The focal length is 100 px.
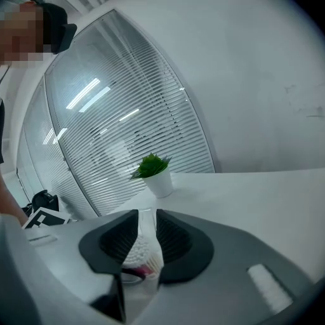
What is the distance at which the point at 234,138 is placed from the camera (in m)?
0.491

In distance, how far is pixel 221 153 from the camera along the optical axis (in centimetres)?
53.9

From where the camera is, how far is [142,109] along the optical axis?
1.708 feet

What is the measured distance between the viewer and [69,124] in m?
0.551

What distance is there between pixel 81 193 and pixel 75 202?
0.771 ft

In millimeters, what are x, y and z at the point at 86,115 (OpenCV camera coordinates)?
(-550, -352, 532)

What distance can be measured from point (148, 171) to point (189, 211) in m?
0.173

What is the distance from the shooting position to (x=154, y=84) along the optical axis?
475 mm

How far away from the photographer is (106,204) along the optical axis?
2.420ft

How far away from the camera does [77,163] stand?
25.37 inches

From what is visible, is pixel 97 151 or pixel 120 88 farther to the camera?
pixel 97 151

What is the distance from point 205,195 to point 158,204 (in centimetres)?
15.6

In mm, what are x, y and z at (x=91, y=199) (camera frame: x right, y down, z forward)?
(-672, 363, 742)

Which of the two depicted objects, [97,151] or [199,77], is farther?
[97,151]

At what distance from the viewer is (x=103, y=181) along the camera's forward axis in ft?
2.212

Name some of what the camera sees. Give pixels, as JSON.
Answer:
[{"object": "swabs", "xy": [137, 252]}, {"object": "clear lid", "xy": [145, 223]}]

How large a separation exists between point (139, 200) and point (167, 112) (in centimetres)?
49.2
